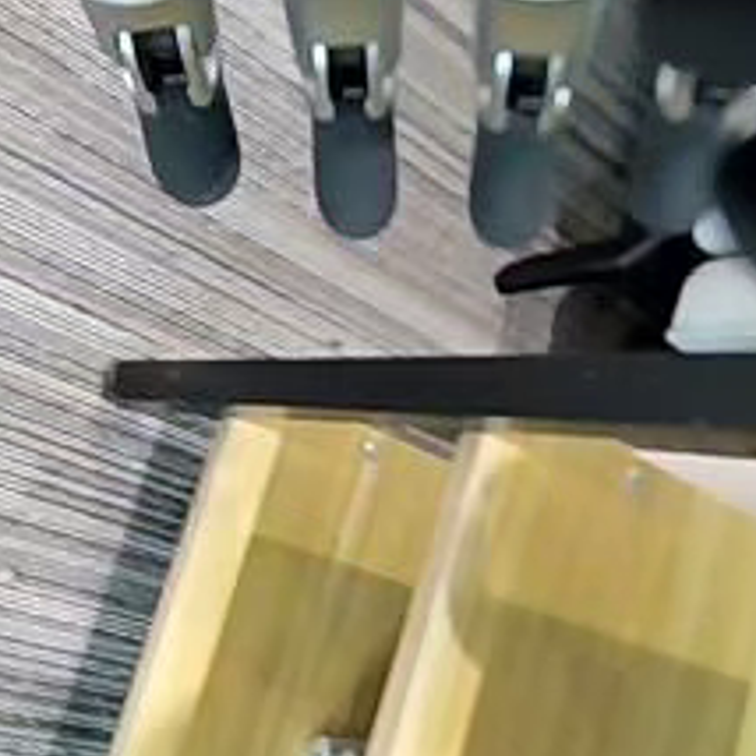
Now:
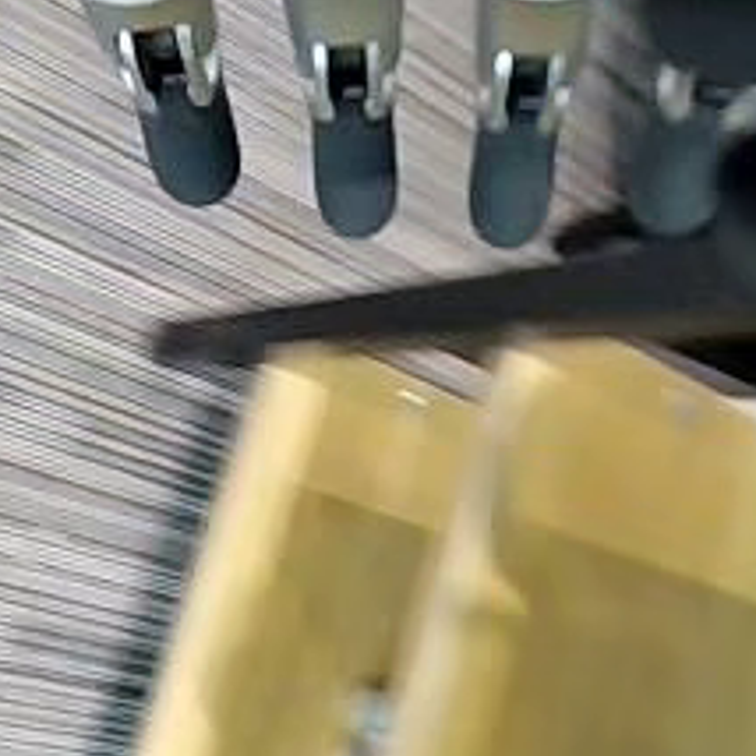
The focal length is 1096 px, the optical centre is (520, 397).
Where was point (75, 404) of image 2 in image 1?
[31, 444]
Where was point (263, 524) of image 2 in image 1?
[220, 572]
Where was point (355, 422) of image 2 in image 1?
[312, 472]
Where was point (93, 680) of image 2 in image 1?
[47, 721]
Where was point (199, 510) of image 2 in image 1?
[156, 550]
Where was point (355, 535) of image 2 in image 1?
[312, 583]
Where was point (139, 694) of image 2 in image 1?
[95, 735]
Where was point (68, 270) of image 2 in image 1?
[25, 308]
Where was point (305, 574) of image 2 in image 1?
[266, 618]
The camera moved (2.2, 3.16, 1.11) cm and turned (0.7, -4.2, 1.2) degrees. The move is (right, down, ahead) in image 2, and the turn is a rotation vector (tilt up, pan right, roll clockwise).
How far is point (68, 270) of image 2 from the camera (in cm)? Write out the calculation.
Match in image 1: (25, 308)
Lens distortion: small
With the camera's turn undone = (25, 308) rotated by (-0.7, 4.2, -1.2) degrees = (118, 333)
Shift in y = 333 - 270 = 63 px
Pixels from centre = 333 - 397 = -64 px
Depth = (focal length * move down - pixels from centre * move ahead) / shift = (1096 * 3.16 - (-64) * 1.11) / 63 = (3463.36 - (-71.04)) / 63 = 3534.4 / 63 = 56.1 cm
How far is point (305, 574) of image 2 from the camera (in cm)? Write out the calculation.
Match in image 1: (266, 618)
Lens distortion: small
With the camera's turn undone = (266, 618) rotated by (-0.7, 4.2, -1.2) degrees = (354, 633)
Shift in y = 633 - 574 = 59 px
Pixels from centre = 633 - 397 = 236 px
Depth = (focal length * move down - pixels from centre * move ahead) / shift = (1096 * 3.16 - 236 * 1.11) / 59 = (3463.36 - 261.96) / 59 = 3201.4 / 59 = 54.3 cm
